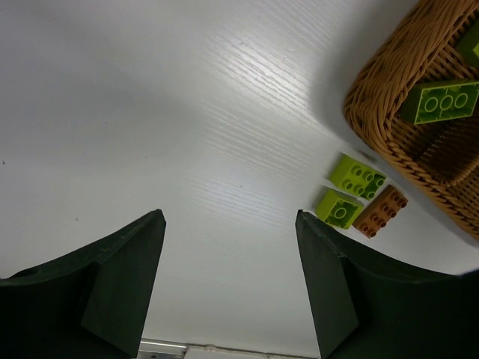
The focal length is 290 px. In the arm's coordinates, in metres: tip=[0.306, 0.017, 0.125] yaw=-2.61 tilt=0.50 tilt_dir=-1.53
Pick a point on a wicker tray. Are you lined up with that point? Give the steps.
Wicker tray: at (436, 155)
Where the gripper would land: (199, 145)
Offset right in the image ≈ 0.234 m
Offset up in the image ≈ -0.024 m
Image right, in the arm's axes = (cos(yaw), sin(yaw)) = (cos(-2.61), sin(-2.61)) = (-0.862, -0.507)
Image up, in the arm's axes = (-sin(yaw), cos(yaw)) = (0.507, -0.862)
Move = offset right × image right + offset up × image up = 0.234 × (-0.862, -0.507) + (-0.024) × (0.507, -0.862) = (-0.214, -0.098) m
New position = tip + move = (0.306, 0.017) + (-0.214, -0.098) = (0.092, -0.081) m
Length of the move = √((-0.214)² + (-0.098)²) = 0.235 m
Lined up (within 0.02 m)? 0.235 ≥ 0.02, so no
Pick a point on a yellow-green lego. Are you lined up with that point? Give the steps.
Yellow-green lego: at (338, 209)
Where the gripper would land: (199, 145)
Offset right in the image ≈ 0.136 m
Offset up in the image ≈ -0.076 m
Image right, in the arm's axes = (cos(yaw), sin(yaw)) = (cos(-2.61), sin(-2.61)) = (-0.862, -0.507)
Image up, in the arm's axes = (-sin(yaw), cos(yaw)) = (0.507, -0.862)
Move = offset right × image right + offset up × image up = 0.136 × (-0.862, -0.507) + (-0.076) × (0.507, -0.862) = (-0.156, -0.003) m
New position = tip + move = (0.306, 0.017) + (-0.156, -0.003) = (0.150, 0.014) m
Length of the move = √((-0.156)² + (-0.003)²) = 0.156 m
Lined up (within 0.02 m)? 0.156 ≥ 0.02, so no
